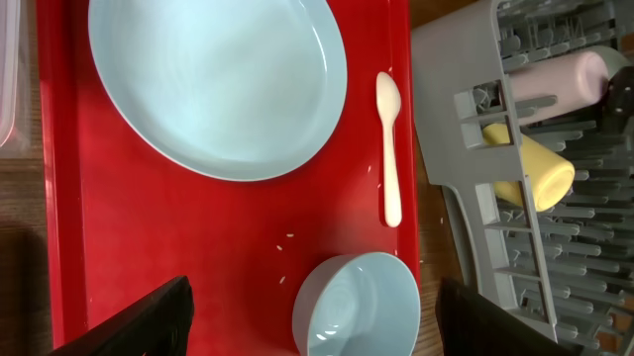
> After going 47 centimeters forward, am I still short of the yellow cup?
no
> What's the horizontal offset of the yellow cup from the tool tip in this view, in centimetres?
right by 22.9 centimeters
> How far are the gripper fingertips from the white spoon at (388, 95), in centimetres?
26.9 centimeters
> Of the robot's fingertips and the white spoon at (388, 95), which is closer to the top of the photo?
the white spoon at (388, 95)
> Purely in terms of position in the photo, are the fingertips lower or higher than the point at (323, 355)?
higher
